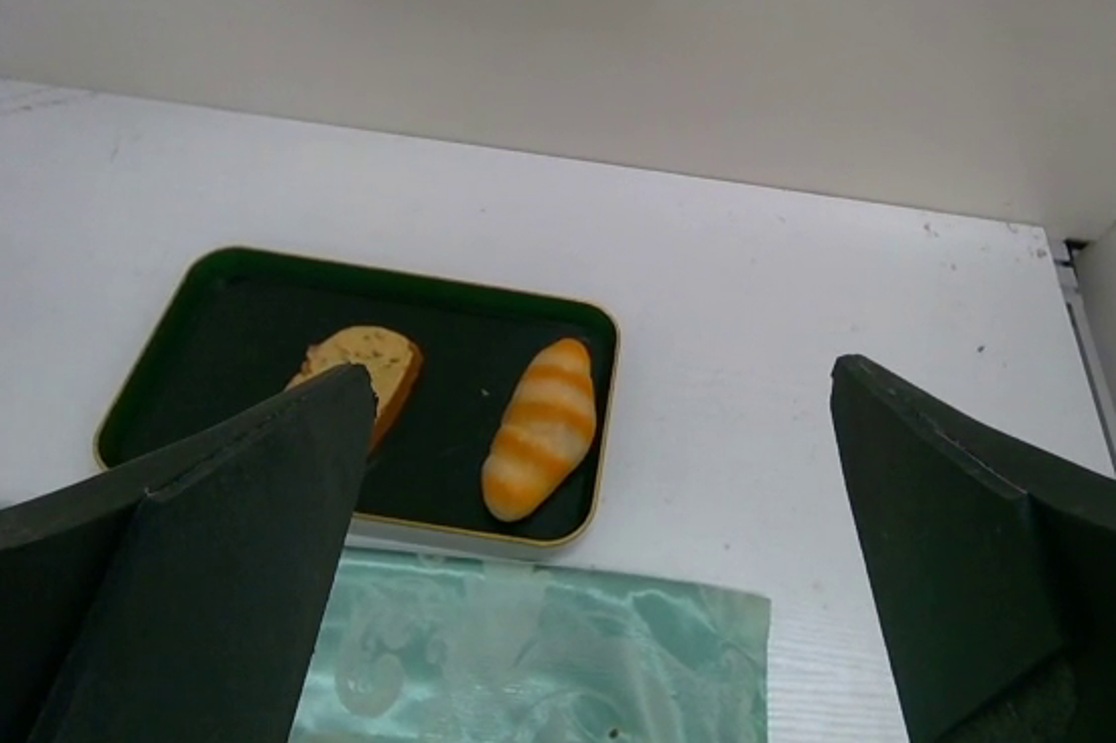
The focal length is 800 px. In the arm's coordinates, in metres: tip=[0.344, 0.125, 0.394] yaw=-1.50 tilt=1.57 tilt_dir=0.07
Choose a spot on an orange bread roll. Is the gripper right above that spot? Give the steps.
Orange bread roll: at (540, 443)
Where the gripper would land: (557, 739)
Offset right in the image ≈ -0.020 m
Offset up in the image ≈ 0.157 m
Image right, in the arm's axes = (cos(yaw), sin(yaw)) = (cos(-1.50), sin(-1.50)) = (0.071, -0.997)
Image up, in the arm's axes = (-sin(yaw), cos(yaw)) = (0.997, 0.071)
Move = offset right * image right + offset up * image up = -0.020 * (0.071, -0.997) + 0.157 * (0.997, 0.071) = (0.155, 0.031) m
Goal = tip + move = (0.344, 0.125) + (0.155, 0.031) = (0.499, 0.156) m
Distance to move = sqrt(0.155^2 + 0.031^2) = 0.158 m
Lined up (within 0.02 m)? 0.158 >= 0.02, so no
